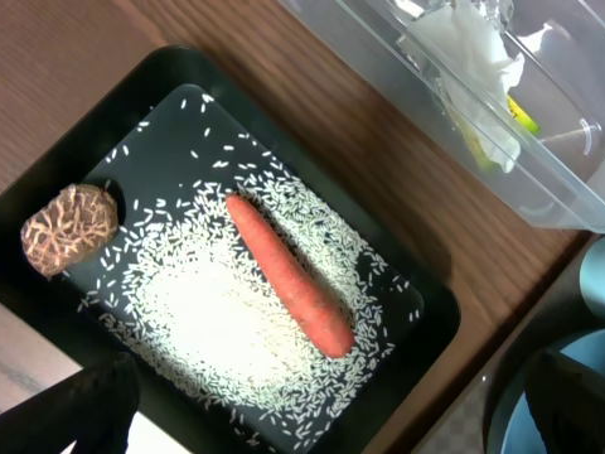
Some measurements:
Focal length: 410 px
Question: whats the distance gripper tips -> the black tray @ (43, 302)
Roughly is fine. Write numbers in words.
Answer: twenty-five centimetres

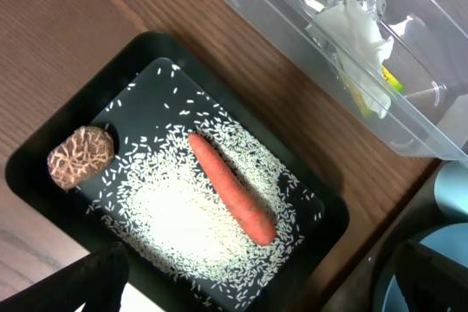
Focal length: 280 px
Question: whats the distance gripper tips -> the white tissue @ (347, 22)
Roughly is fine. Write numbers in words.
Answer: twenty-seven centimetres

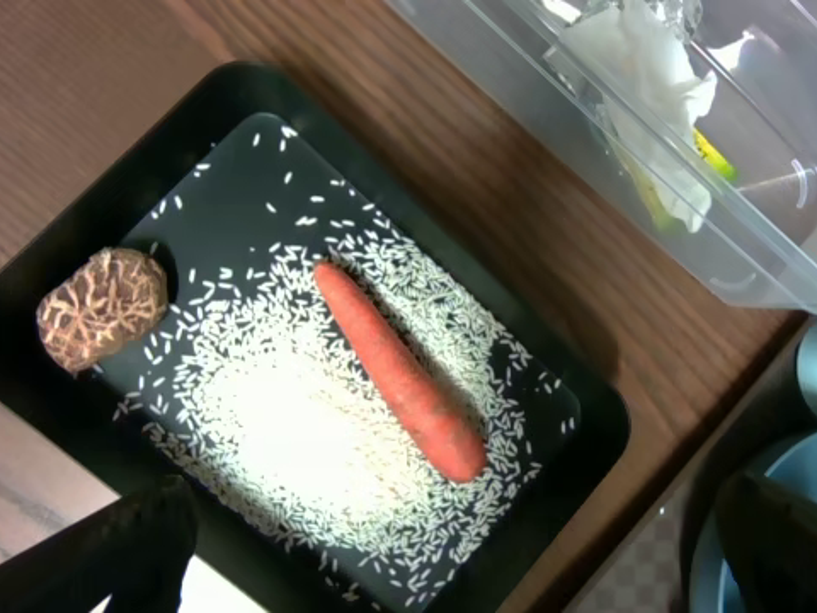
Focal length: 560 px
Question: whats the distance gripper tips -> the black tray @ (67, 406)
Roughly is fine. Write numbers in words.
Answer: twenty-five centimetres

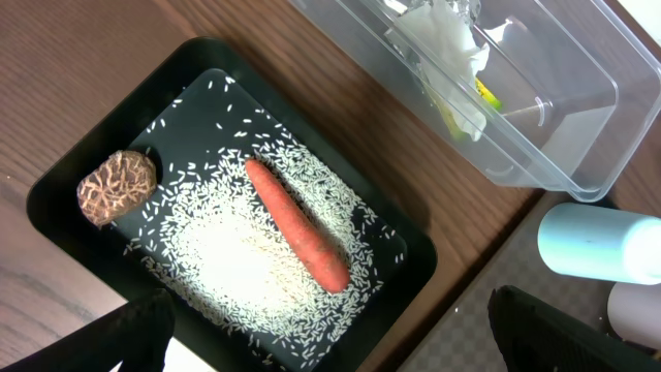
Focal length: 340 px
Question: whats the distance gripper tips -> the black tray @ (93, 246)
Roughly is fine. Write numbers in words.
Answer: twenty-five centimetres

